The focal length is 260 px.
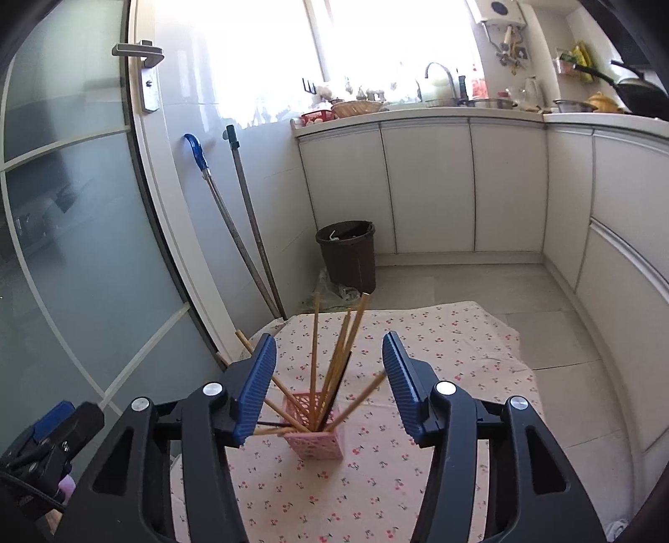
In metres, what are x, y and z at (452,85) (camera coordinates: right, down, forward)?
(0.705, -1.105, 1.053)

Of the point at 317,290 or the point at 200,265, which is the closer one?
the point at 200,265

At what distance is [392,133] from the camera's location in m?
0.989

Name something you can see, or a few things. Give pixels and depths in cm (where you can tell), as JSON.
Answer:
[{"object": "chopsticks", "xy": [341, 347], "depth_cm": 32.2}, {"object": "holder", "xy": [315, 437], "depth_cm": 27.5}, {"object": "dark bin", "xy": [349, 255], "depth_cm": 104.7}, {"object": "frosted glass door", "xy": [63, 209]}]

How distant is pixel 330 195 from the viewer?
1231 mm

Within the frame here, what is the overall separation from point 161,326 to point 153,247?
0.146 meters

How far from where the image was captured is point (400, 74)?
4.187 ft

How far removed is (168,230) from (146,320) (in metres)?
0.167

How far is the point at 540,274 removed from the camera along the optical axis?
38.82 inches

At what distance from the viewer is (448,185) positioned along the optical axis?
3.371 ft

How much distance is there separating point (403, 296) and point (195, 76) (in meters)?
1.161

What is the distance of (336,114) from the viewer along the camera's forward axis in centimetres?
111.0

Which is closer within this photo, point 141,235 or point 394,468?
point 394,468

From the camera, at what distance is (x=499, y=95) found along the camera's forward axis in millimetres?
1030

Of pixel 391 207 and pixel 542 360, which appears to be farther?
pixel 391 207

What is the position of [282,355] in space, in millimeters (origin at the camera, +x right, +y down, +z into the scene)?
(-108, 179, 560)

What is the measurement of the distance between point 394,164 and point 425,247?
440mm

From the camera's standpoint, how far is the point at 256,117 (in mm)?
829
